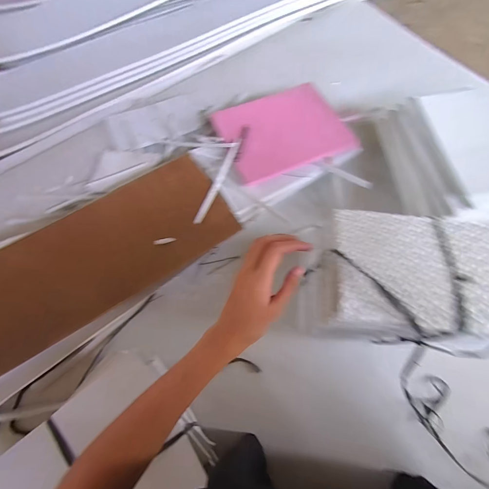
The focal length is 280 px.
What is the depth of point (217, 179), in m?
0.583
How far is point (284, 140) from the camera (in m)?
0.632
